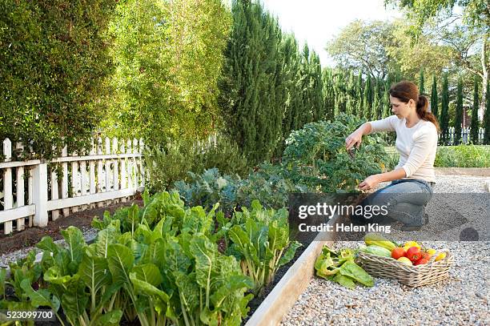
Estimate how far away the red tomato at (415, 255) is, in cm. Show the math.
Endpoints: (406, 254), (421, 254)
True span ≈ 12.1 cm
Apparent span = 421 − 406 = 15 px
Focal length ≈ 470 px
Distance = focal length × true span ÷ apparent span = 470 × 12.1 ÷ 15 = 379.1 cm
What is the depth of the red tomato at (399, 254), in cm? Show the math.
Endpoints: (391, 253), (406, 253)
True span ≈ 11.4 cm
Apparent span = 406 − 391 = 15 px
Distance = focal length × true span ÷ apparent span = 470 × 11.4 ÷ 15 = 357.2 cm
